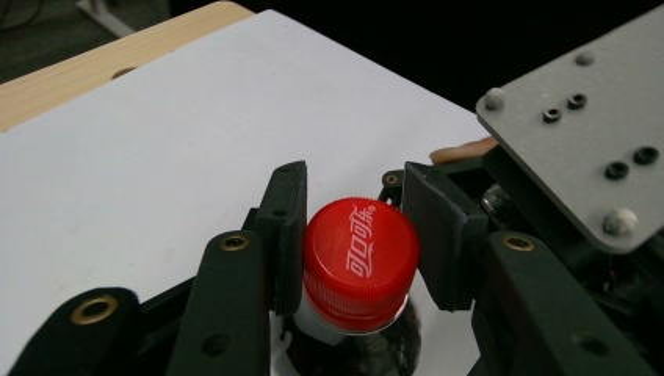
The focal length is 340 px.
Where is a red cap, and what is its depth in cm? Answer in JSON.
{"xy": [360, 260], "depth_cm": 8.7}
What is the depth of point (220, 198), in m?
0.315
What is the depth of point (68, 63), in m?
0.403
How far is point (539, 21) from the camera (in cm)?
61.0
